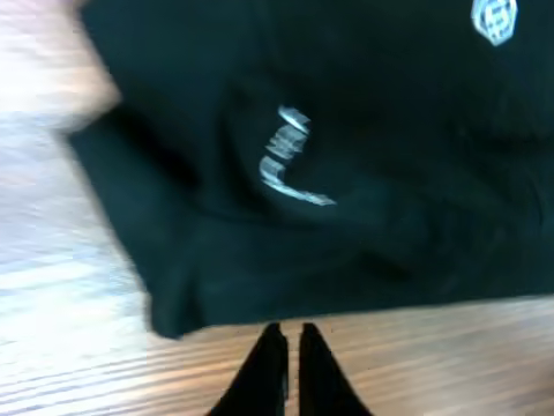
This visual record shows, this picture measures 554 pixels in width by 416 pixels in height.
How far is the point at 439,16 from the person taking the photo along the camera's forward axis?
0.155 meters

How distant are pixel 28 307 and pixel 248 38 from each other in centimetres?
14.8

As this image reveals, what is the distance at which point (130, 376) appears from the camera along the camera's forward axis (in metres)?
0.192

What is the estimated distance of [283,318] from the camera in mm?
194

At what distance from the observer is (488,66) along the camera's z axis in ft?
0.552

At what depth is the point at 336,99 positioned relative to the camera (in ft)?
0.526

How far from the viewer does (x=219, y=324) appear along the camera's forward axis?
18.7cm

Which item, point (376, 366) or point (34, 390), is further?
point (376, 366)

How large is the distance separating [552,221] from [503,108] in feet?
0.268

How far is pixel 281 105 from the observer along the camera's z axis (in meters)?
0.156

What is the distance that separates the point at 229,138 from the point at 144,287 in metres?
0.079

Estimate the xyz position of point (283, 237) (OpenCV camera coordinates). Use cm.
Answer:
(0.3, 1.4, 17.6)

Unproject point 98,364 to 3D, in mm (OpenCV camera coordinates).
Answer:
(-87, 76, 185)

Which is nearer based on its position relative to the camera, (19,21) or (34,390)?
(19,21)

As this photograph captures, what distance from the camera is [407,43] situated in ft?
0.513

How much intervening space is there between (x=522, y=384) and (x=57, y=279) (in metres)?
0.317

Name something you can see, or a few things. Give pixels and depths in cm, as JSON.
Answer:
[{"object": "white lettering", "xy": [289, 156], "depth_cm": 16.3}]

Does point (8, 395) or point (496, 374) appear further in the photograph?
point (496, 374)
